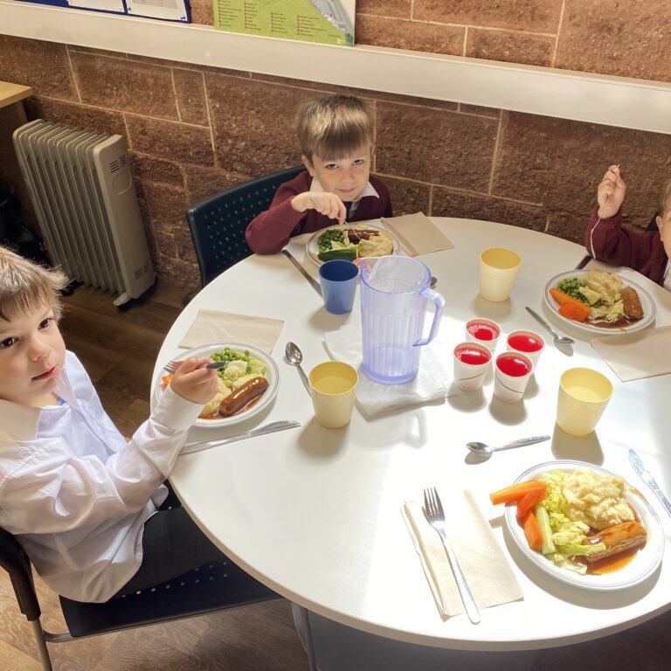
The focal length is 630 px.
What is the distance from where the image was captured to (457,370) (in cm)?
119

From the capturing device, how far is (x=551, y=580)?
892 mm

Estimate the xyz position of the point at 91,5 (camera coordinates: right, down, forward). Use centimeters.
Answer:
(-88, -119, 227)

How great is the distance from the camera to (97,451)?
4.18ft

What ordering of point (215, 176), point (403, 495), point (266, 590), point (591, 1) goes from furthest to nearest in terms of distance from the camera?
point (215, 176) > point (591, 1) > point (266, 590) > point (403, 495)

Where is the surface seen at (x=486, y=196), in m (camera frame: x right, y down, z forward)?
(0.49, -0.46, 2.06)

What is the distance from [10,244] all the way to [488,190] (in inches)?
83.2

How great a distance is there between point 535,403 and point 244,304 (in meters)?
0.67

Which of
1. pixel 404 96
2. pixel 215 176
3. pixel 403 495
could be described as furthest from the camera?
pixel 215 176

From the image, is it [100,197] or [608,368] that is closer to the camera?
[608,368]

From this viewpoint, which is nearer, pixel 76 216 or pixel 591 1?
pixel 591 1

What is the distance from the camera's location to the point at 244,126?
229cm

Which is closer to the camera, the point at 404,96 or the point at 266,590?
the point at 266,590

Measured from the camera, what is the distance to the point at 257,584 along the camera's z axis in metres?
1.21

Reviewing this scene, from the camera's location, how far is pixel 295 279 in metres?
1.53

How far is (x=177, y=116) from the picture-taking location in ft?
7.88

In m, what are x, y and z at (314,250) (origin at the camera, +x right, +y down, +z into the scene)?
(-0.05, -0.22, 1.61)

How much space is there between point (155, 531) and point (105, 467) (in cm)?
21

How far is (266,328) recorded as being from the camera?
1.36m

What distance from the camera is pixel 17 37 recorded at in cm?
249

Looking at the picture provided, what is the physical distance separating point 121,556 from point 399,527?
0.54 meters

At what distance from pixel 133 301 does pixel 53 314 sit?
1701 mm

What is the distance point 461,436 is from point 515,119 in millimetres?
1176
